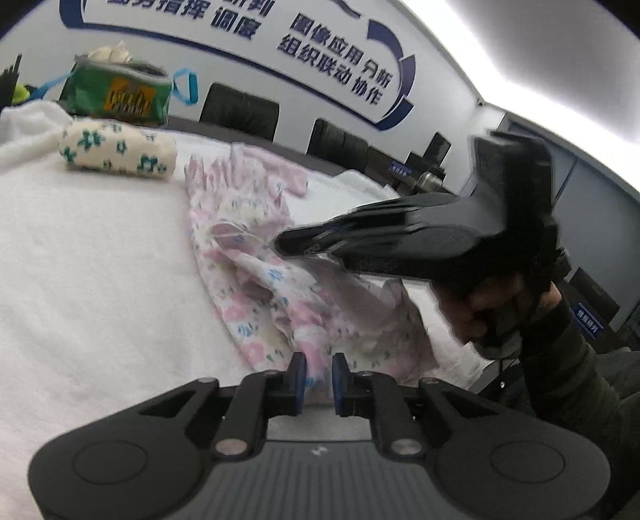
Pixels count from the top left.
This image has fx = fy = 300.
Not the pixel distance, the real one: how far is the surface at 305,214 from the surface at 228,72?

Around 241.1 cm, point to point.

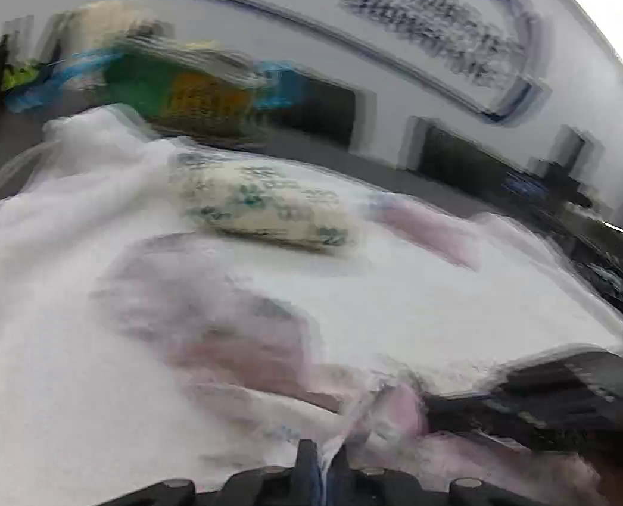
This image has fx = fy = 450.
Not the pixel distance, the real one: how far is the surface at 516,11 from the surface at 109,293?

Around 353.2 cm, point to point.

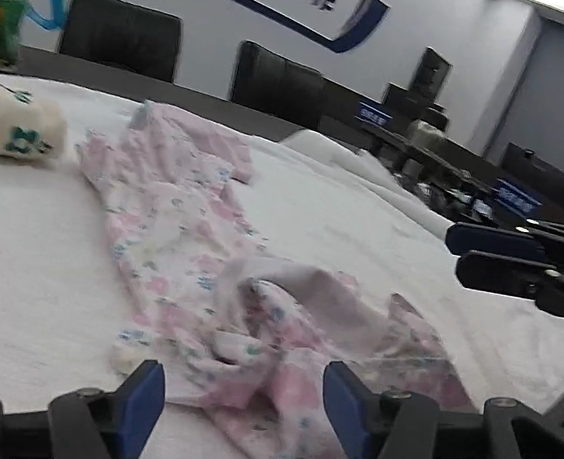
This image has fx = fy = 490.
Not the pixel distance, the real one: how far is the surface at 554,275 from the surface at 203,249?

Around 20.8 cm, point to point.

